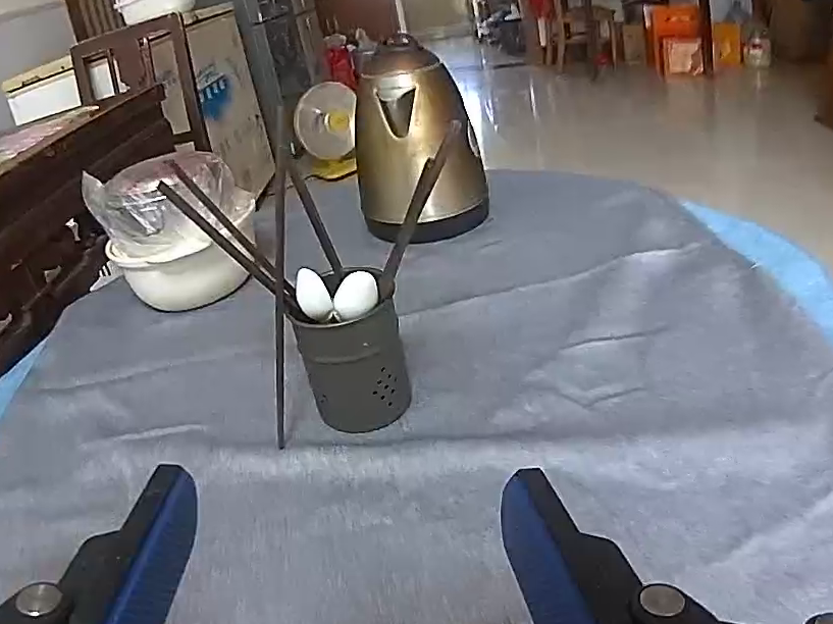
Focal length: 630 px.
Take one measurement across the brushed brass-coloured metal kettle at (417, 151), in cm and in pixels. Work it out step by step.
True size ≈ 23.1 cm
Edges: (400, 40), (431, 240)
Apparent size = sqrt((431 - 400)^2 + (240 - 40)^2) = 202 px
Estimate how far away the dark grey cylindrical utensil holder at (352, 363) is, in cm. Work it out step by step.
True size ≈ 7.0 cm
Edges: (306, 370), (400, 341)
Apparent size = sqrt((400 - 306)^2 + (370 - 341)^2) = 98 px
Depth = focal length * true size / apparent size = 630 * 7.0 / 98 = 45.0 cm
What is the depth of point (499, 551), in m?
0.35
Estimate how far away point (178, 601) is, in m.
0.36
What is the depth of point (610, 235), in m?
0.64
